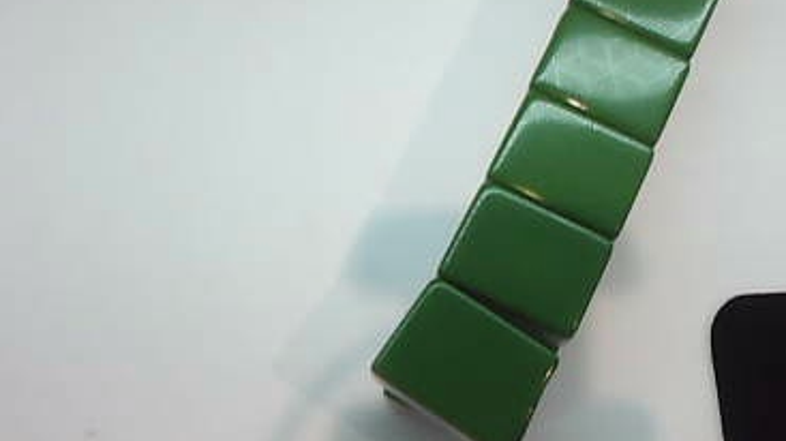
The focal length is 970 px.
How wide should I open the fingers to get around the tile at 452,360?
=> 45 millimeters.
